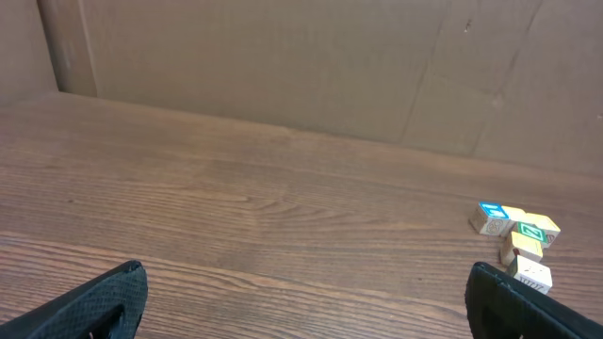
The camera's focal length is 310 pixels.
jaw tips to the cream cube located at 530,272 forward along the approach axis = 16.0 cm
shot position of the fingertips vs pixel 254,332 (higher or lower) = higher
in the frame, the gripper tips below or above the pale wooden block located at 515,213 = below
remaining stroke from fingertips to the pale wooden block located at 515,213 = 26.3 cm
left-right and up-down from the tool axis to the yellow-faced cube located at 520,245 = right 24.6 cm, down 15.3 cm
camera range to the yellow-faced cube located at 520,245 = 34.1 cm
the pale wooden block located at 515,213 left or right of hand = right
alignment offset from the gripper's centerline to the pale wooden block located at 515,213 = right 28.0 cm, down 15.3 cm
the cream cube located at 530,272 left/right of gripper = right
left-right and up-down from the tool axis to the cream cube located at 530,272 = right 23.2 cm, down 15.6 cm
